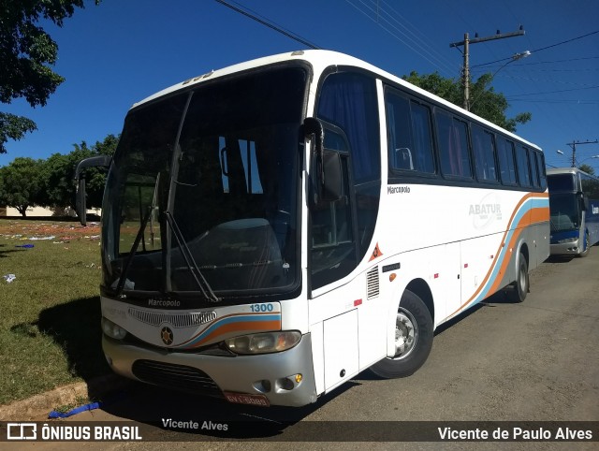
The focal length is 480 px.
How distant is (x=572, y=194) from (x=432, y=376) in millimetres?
13761

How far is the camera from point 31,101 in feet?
37.6

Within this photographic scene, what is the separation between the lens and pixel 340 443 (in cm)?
375

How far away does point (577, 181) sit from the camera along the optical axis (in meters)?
16.7

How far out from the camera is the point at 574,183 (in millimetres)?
16375

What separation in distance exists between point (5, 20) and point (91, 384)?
6.96 meters

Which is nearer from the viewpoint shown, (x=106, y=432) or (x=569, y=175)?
(x=106, y=432)

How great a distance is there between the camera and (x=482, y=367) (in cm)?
553

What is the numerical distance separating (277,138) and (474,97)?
23813mm

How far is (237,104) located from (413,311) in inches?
114

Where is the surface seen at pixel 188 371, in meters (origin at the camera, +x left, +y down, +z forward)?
(0.86, 1.14, 3.75)

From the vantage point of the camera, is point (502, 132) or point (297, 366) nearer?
point (297, 366)

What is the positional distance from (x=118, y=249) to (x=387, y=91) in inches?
122

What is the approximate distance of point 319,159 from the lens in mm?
3512

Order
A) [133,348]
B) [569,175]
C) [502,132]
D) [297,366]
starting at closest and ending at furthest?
[297,366] → [133,348] → [502,132] → [569,175]

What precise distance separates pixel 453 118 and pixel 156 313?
16.1 ft

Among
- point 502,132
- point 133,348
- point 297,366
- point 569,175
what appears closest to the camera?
point 297,366

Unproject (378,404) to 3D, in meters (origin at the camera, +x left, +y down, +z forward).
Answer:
(-0.74, 1.67, 4.50)

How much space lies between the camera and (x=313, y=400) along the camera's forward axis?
11.5 ft

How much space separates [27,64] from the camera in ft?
35.0

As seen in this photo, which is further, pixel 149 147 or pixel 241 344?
pixel 149 147

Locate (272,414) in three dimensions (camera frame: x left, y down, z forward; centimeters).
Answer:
(24, 171, 438)

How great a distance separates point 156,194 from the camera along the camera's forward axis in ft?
13.2
